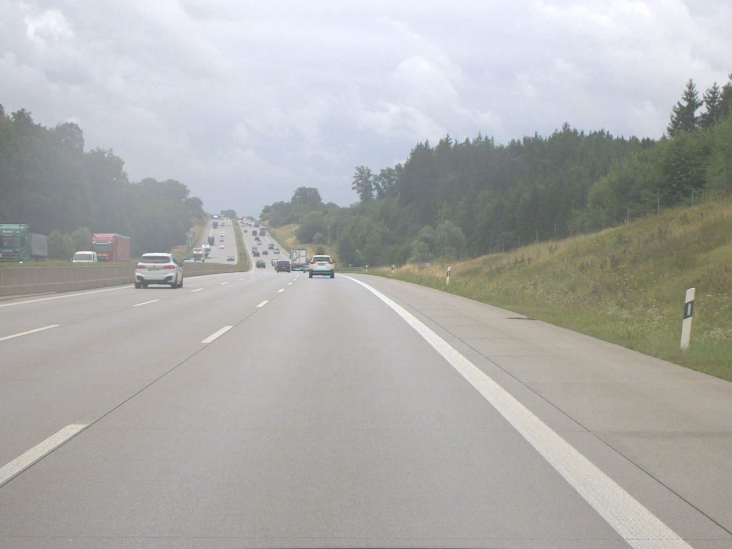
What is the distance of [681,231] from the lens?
6183 cm

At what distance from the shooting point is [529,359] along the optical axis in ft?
73.5

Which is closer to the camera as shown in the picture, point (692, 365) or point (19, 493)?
point (19, 493)

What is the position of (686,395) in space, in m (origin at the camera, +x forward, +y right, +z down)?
(16.99, 3.47, 1.30)

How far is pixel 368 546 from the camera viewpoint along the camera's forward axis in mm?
8143

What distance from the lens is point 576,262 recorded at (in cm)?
7158

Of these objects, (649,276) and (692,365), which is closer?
(692,365)

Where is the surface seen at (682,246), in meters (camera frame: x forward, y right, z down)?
(56.36, 11.38, -1.00)

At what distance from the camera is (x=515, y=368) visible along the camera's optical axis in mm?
20697

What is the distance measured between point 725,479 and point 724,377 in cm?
889

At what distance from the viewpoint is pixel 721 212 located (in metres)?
64.9

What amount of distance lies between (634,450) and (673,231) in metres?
51.2

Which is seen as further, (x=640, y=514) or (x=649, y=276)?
(x=649, y=276)

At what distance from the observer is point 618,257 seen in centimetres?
6539

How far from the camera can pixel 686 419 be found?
47.8 feet

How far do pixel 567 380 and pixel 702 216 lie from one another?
5065 centimetres

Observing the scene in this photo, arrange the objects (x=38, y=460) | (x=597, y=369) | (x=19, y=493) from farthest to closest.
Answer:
(x=597, y=369) → (x=38, y=460) → (x=19, y=493)

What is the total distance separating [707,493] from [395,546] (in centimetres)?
277

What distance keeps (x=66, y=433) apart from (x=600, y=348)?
533 inches

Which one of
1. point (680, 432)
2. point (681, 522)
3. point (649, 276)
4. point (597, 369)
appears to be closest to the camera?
point (681, 522)

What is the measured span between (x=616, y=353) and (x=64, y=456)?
535 inches

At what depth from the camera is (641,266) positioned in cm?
5584

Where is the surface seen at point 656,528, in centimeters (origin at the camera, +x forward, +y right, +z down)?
(884, 164, 142)
